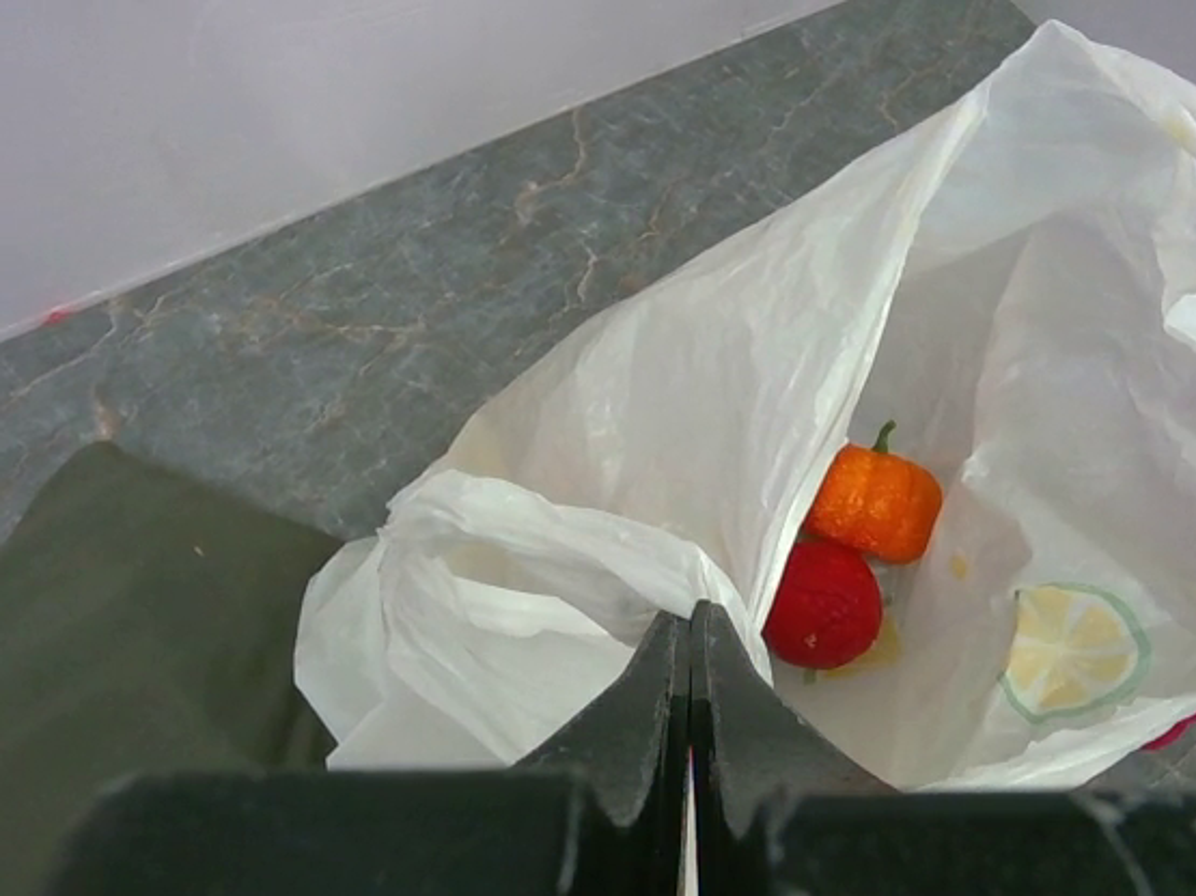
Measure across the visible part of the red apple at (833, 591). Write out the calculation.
Actual span ≈ 6.5 cm
Edges: (807, 669), (848, 549)
Span in pixels = sqrt((848 - 807)^2 + (669 - 549)^2) = 127 px
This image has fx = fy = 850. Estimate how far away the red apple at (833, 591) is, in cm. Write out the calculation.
Depth = focal length * actual span / span in pixels = 850 * 6.5 / 127 = 43.5 cm
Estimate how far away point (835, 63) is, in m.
0.649
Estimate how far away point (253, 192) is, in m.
0.467
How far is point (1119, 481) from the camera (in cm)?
30.8
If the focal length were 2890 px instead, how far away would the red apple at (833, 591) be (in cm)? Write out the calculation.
Depth = focal length * actual span / span in pixels = 2890 * 6.5 / 127 = 147.9 cm
